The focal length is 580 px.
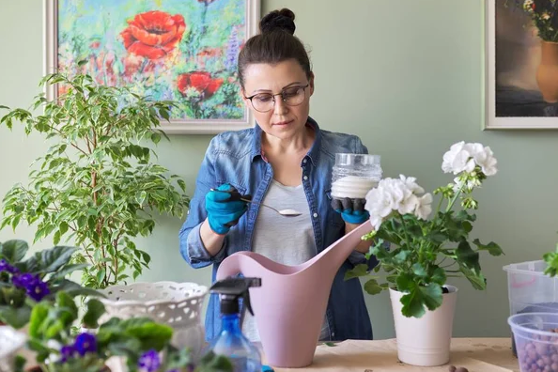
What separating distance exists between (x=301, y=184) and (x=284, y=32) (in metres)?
0.41

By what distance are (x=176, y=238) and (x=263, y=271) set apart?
40.2 inches

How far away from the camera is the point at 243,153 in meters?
1.64

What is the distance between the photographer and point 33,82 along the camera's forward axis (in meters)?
2.00

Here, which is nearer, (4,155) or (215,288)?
(215,288)

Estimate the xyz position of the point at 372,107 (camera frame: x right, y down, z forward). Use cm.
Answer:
(32, -27, 199)

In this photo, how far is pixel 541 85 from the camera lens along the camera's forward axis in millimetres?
1948

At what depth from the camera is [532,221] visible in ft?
6.54

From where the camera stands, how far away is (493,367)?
106 cm

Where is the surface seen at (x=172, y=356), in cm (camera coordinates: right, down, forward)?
(-11, 18, 60)

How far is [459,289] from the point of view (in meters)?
2.00

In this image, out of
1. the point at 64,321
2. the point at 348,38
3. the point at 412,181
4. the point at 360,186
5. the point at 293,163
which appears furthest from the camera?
the point at 348,38

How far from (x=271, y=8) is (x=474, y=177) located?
46.4 inches

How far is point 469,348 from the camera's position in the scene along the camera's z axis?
1191mm

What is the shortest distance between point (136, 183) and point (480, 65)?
1.20 meters

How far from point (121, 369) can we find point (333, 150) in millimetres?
1013

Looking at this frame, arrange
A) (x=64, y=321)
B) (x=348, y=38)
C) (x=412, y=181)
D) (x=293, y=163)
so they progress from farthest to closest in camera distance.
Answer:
1. (x=348, y=38)
2. (x=293, y=163)
3. (x=412, y=181)
4. (x=64, y=321)

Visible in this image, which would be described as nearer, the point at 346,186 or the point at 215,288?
the point at 215,288

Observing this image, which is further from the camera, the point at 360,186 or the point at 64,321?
the point at 360,186

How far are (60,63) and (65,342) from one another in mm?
1568

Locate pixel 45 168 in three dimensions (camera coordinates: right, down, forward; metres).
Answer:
(-0.81, -0.06, 2.00)

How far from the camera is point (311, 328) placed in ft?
3.54

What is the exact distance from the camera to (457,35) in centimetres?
196
